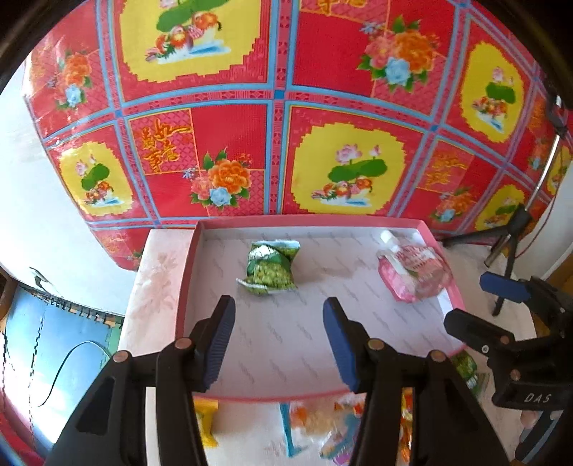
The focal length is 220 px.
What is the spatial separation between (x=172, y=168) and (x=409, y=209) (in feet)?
0.90

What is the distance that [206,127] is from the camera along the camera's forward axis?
162 mm

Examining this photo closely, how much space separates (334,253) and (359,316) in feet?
0.25

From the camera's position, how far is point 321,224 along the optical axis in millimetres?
242

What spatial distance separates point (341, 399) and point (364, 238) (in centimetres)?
18.6

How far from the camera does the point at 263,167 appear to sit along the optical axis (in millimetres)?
197

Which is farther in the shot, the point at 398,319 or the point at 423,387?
the point at 398,319

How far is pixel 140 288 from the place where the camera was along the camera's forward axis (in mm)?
199

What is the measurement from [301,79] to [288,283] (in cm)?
16.7

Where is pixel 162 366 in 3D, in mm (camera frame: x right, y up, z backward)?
(-41, -43, -61)

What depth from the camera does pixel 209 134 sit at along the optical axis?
0.548 feet

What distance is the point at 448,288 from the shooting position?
0.635 ft

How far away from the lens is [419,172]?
19.0cm

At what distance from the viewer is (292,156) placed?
0.19 m

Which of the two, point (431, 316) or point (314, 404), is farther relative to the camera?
point (431, 316)

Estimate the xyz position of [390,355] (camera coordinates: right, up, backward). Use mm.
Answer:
(43, -42, -68)

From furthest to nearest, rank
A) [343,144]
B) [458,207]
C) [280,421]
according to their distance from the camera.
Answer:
1. [458,207]
2. [343,144]
3. [280,421]
